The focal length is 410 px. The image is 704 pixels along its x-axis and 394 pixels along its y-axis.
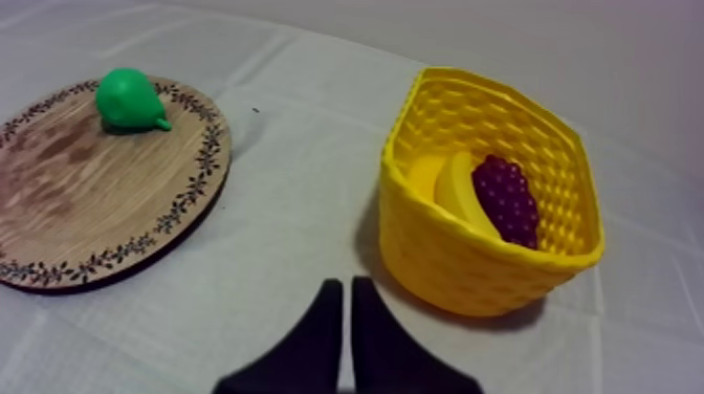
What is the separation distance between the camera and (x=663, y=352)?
1.053 ft

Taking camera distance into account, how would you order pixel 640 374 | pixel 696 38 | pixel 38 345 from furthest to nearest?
pixel 696 38 > pixel 640 374 > pixel 38 345

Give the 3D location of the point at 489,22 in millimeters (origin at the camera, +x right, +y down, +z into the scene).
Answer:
(190, -264, 552)

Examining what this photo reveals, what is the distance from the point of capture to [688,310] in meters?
0.370

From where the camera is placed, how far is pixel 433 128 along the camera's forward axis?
1.361 feet

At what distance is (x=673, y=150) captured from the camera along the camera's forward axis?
573 mm

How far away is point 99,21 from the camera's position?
53.9 centimetres

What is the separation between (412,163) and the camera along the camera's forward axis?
0.415 m

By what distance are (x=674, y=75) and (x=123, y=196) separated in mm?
779

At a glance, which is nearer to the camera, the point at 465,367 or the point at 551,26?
the point at 465,367

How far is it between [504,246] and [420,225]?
53mm

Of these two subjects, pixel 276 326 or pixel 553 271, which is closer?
pixel 553 271

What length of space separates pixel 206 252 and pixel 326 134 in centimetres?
19.2

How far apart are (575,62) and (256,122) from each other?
0.482 m

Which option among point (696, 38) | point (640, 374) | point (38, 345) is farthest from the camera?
point (696, 38)

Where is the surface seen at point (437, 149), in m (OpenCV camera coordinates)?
(0.079, -0.052, 0.431)

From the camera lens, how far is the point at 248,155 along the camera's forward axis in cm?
38.9

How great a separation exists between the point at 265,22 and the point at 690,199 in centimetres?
79.4

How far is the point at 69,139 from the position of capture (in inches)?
13.76

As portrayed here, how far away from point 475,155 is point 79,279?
395 mm

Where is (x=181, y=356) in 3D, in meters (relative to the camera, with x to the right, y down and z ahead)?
(-0.122, 0.107, 0.239)

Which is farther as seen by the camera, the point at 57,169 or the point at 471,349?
the point at 57,169

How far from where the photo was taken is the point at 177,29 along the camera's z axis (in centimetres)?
55.0
